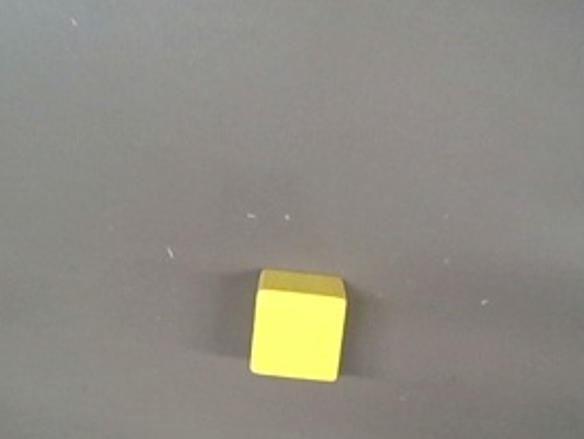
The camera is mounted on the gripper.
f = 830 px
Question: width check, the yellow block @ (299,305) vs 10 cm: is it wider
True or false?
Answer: false

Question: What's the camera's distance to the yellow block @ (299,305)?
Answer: 45.6 cm

